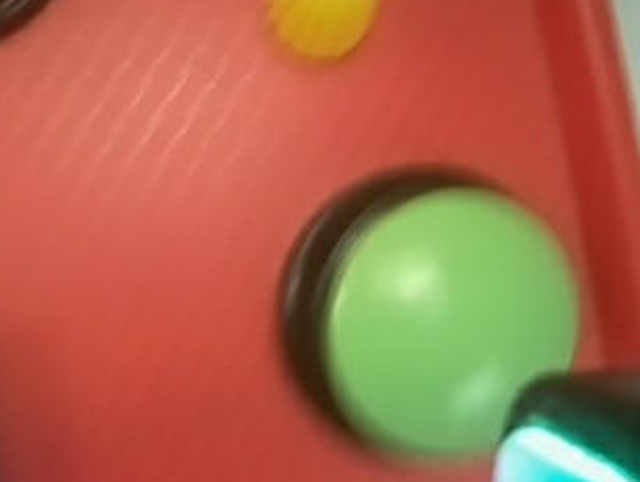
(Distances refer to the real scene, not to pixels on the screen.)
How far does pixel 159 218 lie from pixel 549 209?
127mm

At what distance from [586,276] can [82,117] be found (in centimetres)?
17.1

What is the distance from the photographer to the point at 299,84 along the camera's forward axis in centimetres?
21.5

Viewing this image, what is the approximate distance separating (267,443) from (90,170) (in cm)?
10.0

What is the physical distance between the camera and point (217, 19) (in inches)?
8.30

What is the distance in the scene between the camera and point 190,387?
0.686 feet

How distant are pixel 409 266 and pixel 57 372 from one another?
0.355 feet

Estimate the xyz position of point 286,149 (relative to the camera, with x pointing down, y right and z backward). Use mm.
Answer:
(-29, -10, -214)

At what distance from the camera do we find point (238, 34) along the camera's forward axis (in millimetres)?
212

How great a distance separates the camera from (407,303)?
18.4 centimetres

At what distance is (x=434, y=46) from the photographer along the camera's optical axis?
0.224m

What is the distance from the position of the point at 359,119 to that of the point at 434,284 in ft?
0.205

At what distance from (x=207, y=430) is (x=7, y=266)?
3.09 inches

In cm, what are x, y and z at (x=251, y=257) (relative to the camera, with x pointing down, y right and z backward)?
(0.5, -2.1, -21.2)

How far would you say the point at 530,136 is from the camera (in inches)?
9.10

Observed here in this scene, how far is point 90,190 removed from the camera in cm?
20.3

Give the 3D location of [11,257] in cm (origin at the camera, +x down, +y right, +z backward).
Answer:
(0.5, -9.2, -19.8)

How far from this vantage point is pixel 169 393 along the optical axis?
0.681 ft
